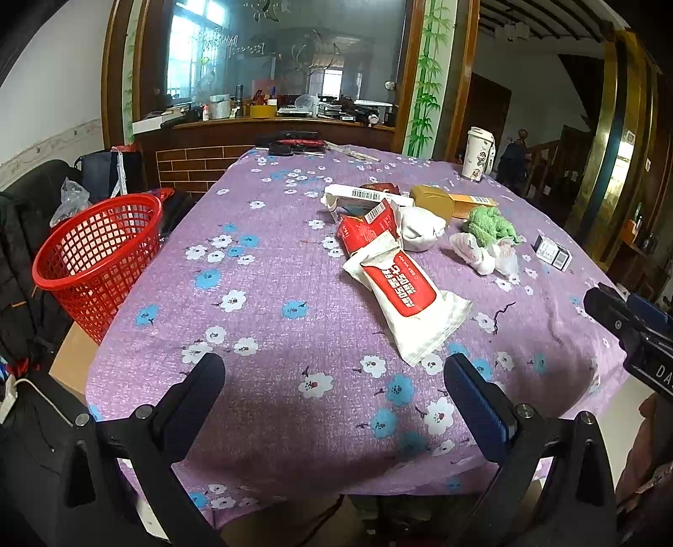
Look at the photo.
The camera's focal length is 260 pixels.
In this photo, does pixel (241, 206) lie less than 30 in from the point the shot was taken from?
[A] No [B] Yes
B
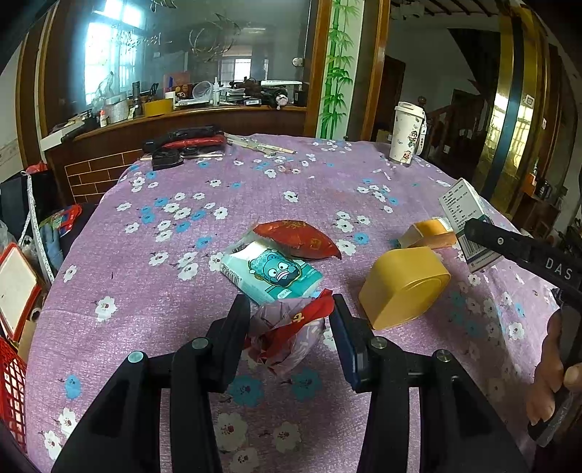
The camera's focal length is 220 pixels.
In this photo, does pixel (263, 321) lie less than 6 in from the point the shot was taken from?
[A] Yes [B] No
A
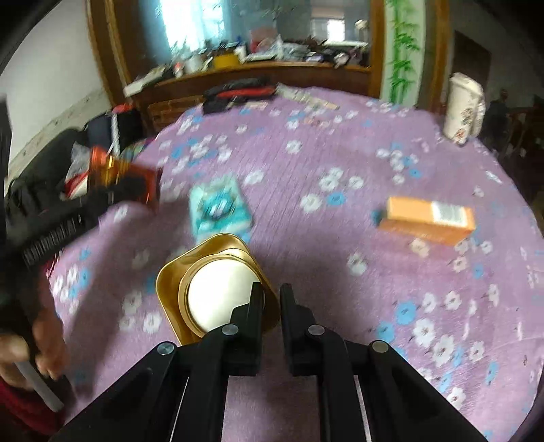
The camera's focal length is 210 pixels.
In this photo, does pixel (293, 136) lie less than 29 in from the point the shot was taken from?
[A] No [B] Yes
B
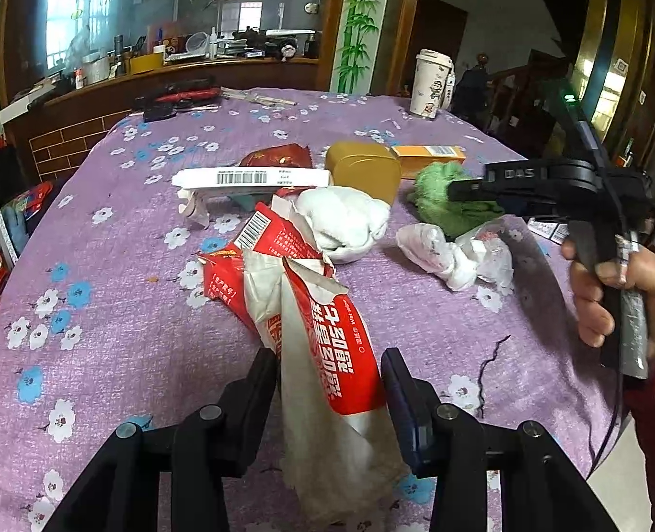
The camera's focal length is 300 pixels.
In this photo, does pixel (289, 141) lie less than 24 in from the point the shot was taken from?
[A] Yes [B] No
A
